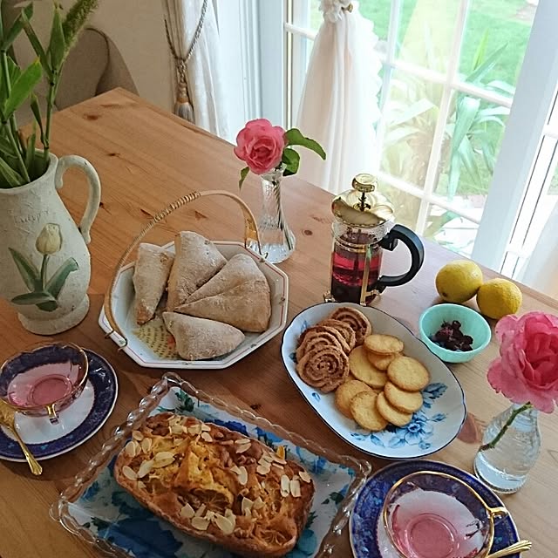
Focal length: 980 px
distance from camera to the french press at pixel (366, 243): 47.9 in
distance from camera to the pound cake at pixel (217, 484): 40.9 in
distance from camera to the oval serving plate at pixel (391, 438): 44.1 in
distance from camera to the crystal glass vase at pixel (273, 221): 53.4 in
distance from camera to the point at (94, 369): 47.3 in
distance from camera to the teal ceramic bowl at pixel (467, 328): 49.0 in
